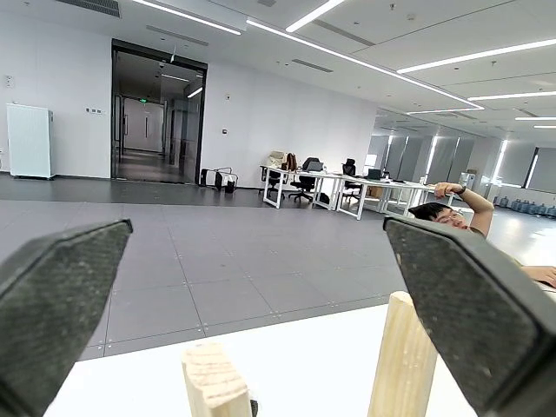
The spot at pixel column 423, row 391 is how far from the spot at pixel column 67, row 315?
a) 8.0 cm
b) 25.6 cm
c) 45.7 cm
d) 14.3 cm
b) 25.6 cm
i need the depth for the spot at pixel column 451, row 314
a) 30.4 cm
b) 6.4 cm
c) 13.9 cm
b) 6.4 cm
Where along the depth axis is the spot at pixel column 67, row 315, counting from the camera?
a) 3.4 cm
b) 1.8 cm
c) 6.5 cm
c) 6.5 cm
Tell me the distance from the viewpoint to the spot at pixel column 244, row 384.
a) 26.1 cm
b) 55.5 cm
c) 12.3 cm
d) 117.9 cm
c) 12.3 cm
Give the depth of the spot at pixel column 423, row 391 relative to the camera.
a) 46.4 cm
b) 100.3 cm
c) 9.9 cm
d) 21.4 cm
d) 21.4 cm
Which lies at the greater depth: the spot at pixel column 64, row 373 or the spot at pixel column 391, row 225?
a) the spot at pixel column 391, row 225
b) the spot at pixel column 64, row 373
a) the spot at pixel column 391, row 225
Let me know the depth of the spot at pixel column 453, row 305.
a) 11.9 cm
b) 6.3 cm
b) 6.3 cm
